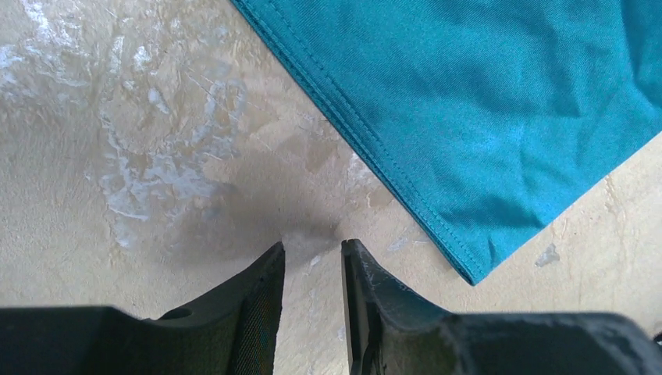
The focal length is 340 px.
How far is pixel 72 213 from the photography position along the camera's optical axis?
121mm

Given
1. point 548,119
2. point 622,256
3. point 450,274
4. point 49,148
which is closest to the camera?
point 49,148

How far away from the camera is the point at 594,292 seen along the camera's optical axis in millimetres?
235

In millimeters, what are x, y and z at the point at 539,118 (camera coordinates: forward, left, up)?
(160, -98, 35)

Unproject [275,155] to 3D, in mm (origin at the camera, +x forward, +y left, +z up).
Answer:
(133, 24, 14)

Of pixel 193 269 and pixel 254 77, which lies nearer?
pixel 254 77

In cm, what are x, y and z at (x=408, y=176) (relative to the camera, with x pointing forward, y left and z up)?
(15.1, -3.3, 0.7)

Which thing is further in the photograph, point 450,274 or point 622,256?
point 622,256

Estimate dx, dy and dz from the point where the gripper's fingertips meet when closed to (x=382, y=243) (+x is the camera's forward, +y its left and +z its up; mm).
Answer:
(17, -31, -1)

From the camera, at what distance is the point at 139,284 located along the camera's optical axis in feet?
0.456

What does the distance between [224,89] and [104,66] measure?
3.7 cm

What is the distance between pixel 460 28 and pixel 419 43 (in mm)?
19

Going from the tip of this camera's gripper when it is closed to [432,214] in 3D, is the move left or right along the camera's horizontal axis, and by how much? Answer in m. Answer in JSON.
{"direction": "right", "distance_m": 0.054}

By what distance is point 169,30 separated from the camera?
0.107 metres

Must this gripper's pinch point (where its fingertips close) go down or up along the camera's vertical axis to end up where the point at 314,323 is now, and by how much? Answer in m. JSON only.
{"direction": "down", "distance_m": 0.044}

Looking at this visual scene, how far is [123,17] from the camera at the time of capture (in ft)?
0.335

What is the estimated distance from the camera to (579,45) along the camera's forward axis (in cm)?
15.0

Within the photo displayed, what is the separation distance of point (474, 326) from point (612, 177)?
0.217 meters

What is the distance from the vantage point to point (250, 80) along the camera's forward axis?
119 mm

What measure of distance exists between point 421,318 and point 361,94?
0.088 metres

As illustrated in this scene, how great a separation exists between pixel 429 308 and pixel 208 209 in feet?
0.308

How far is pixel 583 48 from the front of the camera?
0.150 meters

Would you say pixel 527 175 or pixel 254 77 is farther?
pixel 527 175

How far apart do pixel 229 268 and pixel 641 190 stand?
244mm

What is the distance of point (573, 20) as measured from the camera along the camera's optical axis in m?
0.144

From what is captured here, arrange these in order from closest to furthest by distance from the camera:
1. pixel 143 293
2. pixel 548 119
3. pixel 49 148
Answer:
1. pixel 49 148
2. pixel 143 293
3. pixel 548 119

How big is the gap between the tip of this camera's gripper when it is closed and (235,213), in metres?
0.038
